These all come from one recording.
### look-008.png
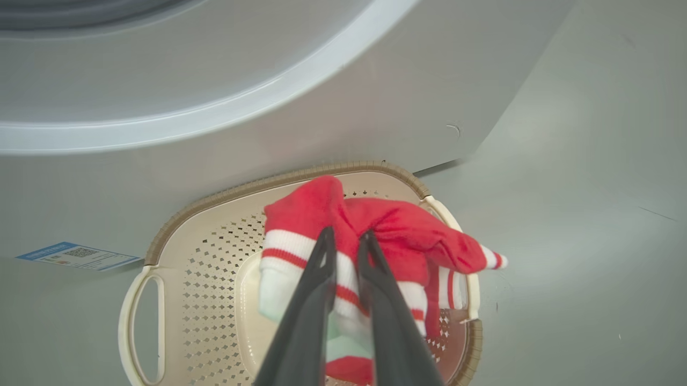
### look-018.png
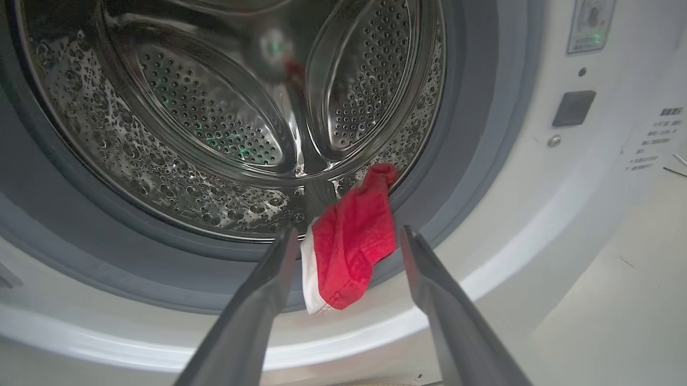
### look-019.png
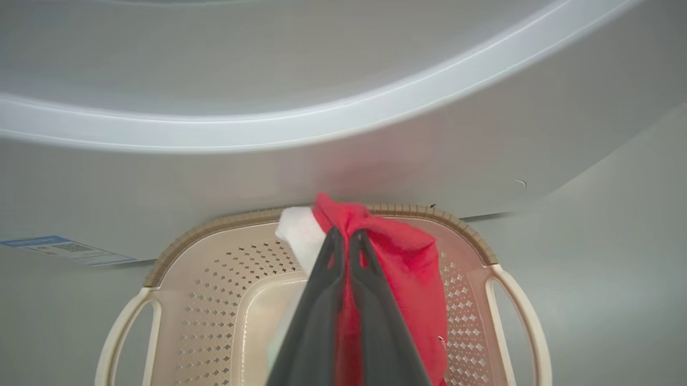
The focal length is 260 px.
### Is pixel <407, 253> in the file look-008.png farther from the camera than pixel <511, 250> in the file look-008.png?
Nope.

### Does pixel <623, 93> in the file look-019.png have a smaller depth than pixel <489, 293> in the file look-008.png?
Yep.

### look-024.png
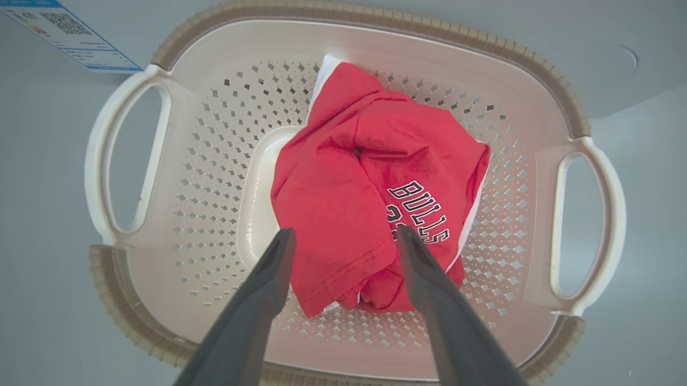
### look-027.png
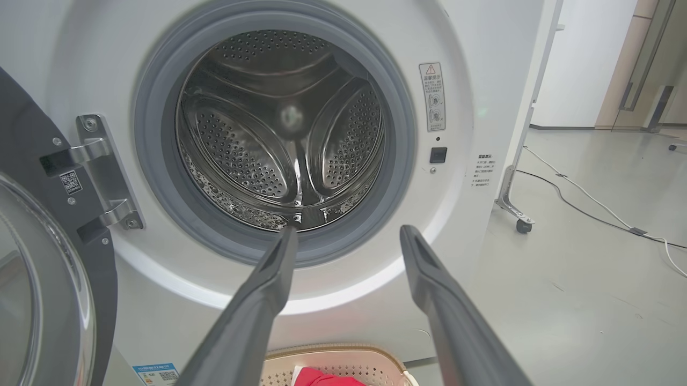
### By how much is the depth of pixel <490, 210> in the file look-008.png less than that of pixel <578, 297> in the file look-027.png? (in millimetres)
291 millimeters.

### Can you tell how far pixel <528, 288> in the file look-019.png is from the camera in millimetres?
382 millimeters.

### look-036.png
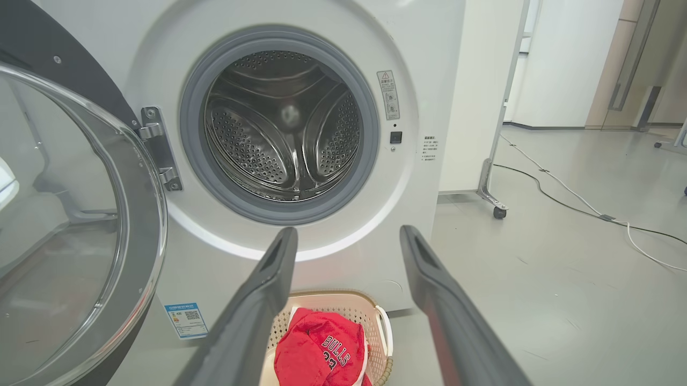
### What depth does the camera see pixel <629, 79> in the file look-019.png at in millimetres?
160 millimeters.

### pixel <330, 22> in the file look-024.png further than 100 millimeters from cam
Yep.

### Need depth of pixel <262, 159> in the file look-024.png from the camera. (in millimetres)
265 millimeters.

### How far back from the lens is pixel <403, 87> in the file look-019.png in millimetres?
166 millimeters.

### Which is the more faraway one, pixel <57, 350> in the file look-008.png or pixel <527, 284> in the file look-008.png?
Pixel <527, 284> in the file look-008.png.

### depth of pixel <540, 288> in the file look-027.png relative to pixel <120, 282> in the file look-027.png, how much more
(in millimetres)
416 millimeters.

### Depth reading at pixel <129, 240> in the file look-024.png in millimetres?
148 millimeters.

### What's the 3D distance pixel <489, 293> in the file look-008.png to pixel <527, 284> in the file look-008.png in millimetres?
71 millimeters.

